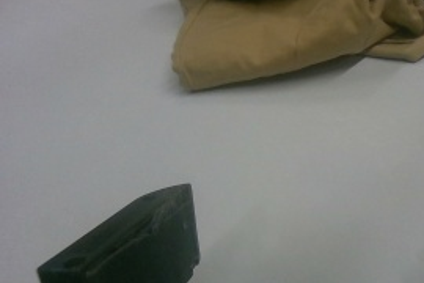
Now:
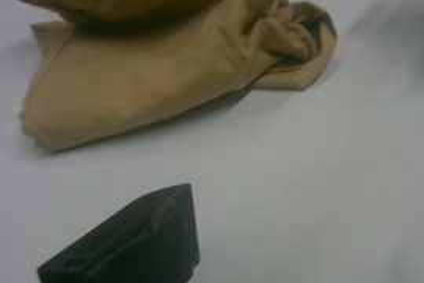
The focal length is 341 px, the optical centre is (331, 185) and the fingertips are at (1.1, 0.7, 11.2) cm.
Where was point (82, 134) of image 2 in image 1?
[218, 76]
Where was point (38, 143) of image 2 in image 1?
[182, 81]
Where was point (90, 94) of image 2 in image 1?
[228, 42]
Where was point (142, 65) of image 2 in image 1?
[273, 21]
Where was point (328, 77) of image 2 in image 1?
out of view
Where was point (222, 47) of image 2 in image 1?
[351, 8]
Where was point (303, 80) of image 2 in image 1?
[415, 53]
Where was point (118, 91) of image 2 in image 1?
[251, 42]
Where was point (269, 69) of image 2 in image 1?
[383, 40]
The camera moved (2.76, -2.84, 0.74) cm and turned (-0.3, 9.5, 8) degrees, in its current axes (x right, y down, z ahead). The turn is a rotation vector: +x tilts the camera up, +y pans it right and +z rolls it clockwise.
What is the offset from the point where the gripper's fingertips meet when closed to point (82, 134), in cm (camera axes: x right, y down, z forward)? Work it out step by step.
Same point in image 1: (218, 76)
Lens distortion: small
With the camera's turn undone = (218, 76) rotated by (0.3, -9.5, -8) degrees = (135, 88)
Parallax in x = 135 − 82 = 53 px
Pixels from centre = 135 − 331 = -196 px
Depth = (focal length × move right − pixels from centre × move ahead) / parallax = (341 × 2.76 − (-196) × 0.74) / 53 = (941.16 − (-145.04)) / 53 = 1086.2 / 53 = 20.5 cm
Right of the camera ≈ -15.1 cm
Down from the camera ≈ -3.1 cm
From the fingertips = (right, down, depth) − fingertips = (-15.1, -3.1, 20.5) − (1.1, 0.7, 11.2) = (-16.2, -3.8, 9.3) cm
Between the fingers? no
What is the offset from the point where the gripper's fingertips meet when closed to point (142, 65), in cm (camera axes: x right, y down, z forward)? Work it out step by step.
Same point in image 1: (273, 21)
Lens distortion: small
With the camera's turn undone = (273, 21) rotated by (0.3, -9.5, -8) degrees = (188, 25)
Parallax in x = 188 − 142 = 46 px
Pixels from centre = 188 − 331 = -143 px
Depth = (focal length × move right − pixels from centre × move ahead) / parallax = (341 × 2.76 − (-143) × 0.74) / 46 = (941.16 − (-105.82)) / 46 = 1046.98 / 46 = 22.8 cm
Right of the camera ≈ -12.8 cm
Down from the camera ≈ -8.1 cm
From the fingertips = (right, down, depth) − fingertips = (-12.8, -8.1, 22.8) − (1.1, 0.7, 11.2) = (-13.9, -8.8, 11.6) cm
Between the fingers? no
